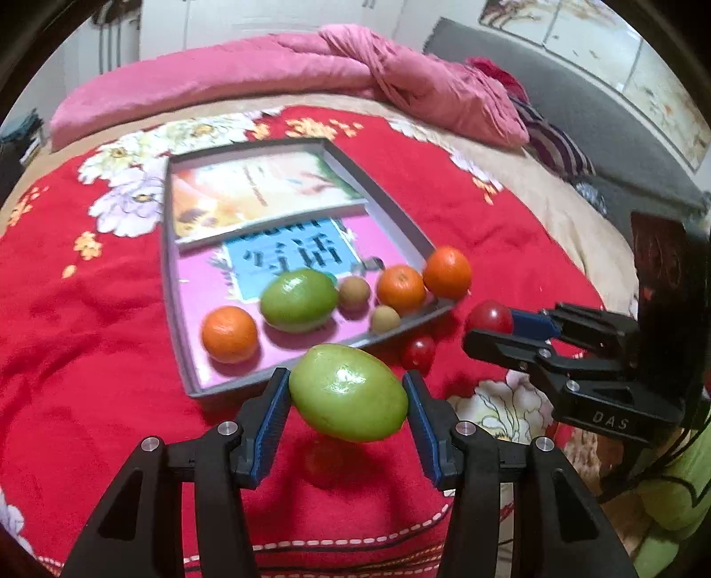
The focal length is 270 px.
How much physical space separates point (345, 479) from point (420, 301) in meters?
0.143

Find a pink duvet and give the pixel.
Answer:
(311, 67)

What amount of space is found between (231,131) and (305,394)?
0.433m

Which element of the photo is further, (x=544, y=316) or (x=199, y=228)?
(x=199, y=228)

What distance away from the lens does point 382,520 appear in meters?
0.140

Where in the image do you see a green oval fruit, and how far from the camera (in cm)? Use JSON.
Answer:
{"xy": [349, 393], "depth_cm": 9.7}

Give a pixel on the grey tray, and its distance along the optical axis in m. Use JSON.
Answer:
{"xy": [170, 284], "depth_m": 0.175}

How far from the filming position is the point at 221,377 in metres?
0.164

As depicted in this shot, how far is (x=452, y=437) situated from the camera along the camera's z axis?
0.074 m

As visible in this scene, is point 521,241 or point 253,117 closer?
point 521,241

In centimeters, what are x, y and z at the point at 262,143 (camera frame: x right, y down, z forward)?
(-11.8, -21.6, 31.0)

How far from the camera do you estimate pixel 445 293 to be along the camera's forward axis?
20.7 centimetres

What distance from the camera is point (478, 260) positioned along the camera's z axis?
30.6 cm

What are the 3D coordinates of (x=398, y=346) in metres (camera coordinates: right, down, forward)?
(0.038, 0.033, 0.211)

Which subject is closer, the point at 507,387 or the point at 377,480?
the point at 377,480

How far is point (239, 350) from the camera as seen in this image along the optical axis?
158 millimetres

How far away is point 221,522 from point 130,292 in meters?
0.214

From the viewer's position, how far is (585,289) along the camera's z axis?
1.056 ft

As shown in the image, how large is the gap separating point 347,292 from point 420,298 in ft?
0.188

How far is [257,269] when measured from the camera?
0.222 metres
